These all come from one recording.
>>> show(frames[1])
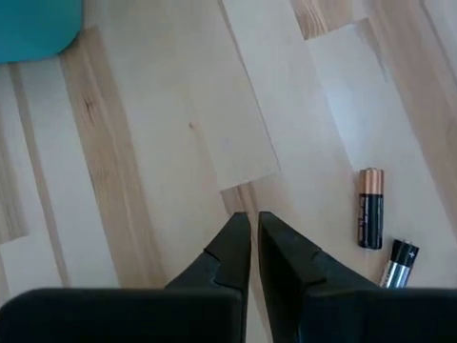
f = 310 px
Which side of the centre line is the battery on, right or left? right
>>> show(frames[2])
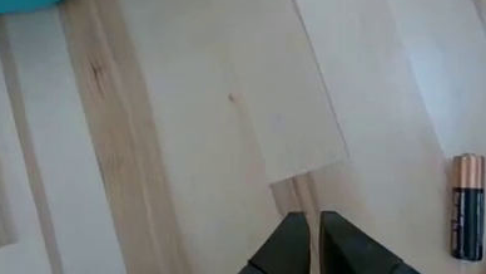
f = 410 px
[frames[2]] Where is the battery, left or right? right
